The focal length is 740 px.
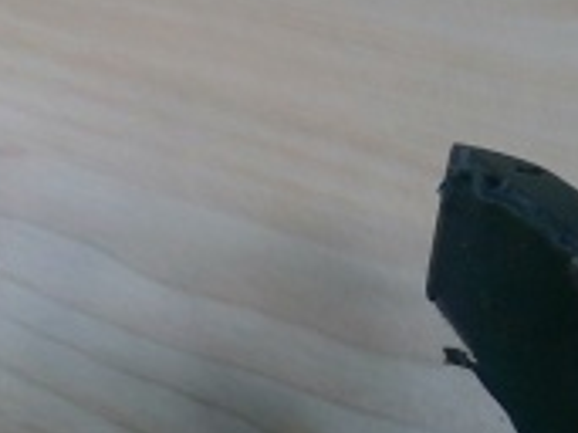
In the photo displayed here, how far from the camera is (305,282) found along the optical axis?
149 mm

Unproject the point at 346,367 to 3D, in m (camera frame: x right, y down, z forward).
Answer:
(0.010, 0.027, 0.141)

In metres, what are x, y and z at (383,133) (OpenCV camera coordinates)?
(0.020, -0.019, 0.172)

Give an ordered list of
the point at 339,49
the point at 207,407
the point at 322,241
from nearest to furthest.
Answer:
the point at 207,407
the point at 322,241
the point at 339,49

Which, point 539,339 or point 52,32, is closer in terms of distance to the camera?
point 539,339

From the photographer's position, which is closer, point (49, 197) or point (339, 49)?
point (49, 197)

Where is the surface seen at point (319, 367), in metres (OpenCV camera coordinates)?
(0.005, 0.027, 0.141)

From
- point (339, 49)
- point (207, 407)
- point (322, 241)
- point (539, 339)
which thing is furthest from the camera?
point (339, 49)

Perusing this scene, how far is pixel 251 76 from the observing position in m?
0.176

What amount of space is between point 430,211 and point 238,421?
6.1 centimetres

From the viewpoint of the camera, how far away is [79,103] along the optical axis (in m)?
0.165

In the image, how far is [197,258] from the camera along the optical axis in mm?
149

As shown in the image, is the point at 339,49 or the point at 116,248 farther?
the point at 339,49

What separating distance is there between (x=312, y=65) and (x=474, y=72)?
38 millimetres

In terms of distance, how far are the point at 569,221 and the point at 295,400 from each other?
0.068m

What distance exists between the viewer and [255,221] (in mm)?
155

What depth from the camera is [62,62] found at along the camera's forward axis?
0.560 feet

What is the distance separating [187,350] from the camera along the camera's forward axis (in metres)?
0.138

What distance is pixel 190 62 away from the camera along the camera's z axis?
0.176 meters

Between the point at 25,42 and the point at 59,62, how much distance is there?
0.038 ft

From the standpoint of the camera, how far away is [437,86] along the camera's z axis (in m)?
0.182

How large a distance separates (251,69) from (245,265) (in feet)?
0.173

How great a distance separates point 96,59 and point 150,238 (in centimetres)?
5.2
